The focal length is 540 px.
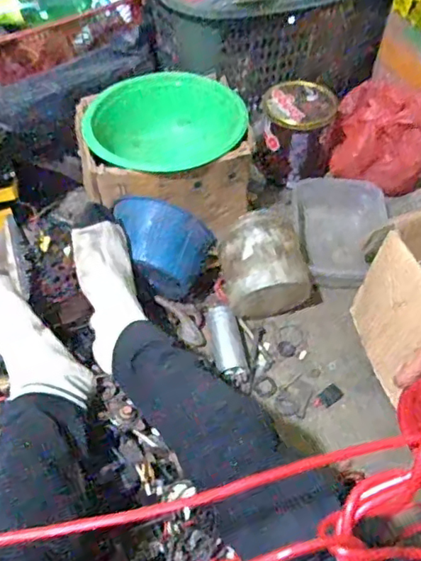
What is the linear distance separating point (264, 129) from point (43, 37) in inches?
17.02

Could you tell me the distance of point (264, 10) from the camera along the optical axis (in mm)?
1068

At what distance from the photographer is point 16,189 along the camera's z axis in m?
1.02

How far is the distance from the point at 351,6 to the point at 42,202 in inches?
28.24

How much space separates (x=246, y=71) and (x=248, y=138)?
8.95 inches

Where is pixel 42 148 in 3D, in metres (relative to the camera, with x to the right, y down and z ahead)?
(-0.306, -0.237, 1.039)

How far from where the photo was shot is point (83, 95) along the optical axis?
106.7cm

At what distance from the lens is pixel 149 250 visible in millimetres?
866

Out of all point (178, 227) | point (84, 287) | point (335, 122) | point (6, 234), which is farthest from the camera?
point (335, 122)

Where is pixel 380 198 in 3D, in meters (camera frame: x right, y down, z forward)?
(0.336, -0.158, 1.084)

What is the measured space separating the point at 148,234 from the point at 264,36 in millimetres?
491

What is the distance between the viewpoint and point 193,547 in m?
0.69

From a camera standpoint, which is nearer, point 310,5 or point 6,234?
point 6,234

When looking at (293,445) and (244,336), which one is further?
(244,336)

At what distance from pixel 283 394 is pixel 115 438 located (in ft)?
0.90

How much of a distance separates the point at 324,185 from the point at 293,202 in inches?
4.91

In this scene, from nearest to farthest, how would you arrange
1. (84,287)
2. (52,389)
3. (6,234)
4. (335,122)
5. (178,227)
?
(52,389)
(84,287)
(178,227)
(6,234)
(335,122)

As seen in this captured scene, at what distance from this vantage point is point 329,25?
45.83 inches

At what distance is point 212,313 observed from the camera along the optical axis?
0.91 metres

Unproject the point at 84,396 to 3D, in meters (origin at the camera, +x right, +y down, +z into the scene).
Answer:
(-0.173, 0.161, 0.738)

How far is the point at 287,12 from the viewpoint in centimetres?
108.3

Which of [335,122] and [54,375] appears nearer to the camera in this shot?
[54,375]

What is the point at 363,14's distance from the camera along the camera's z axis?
1135 millimetres
